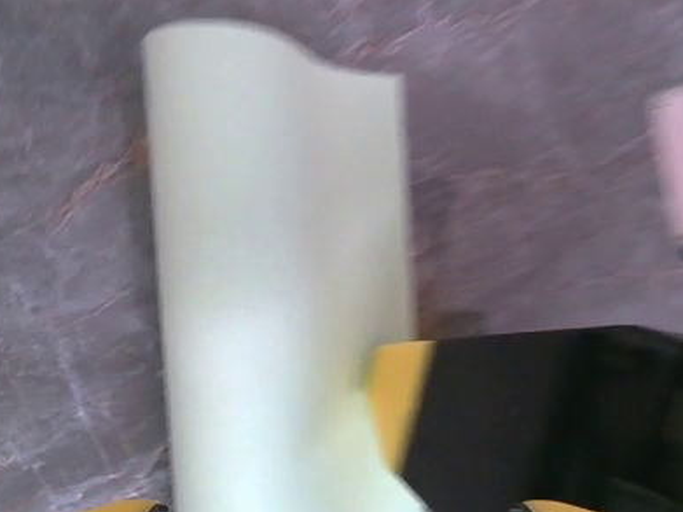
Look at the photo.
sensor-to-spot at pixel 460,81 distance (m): 0.22
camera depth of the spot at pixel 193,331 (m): 0.18
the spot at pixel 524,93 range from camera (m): 0.24
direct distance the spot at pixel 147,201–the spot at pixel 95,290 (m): 0.03
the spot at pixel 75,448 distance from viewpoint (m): 0.17
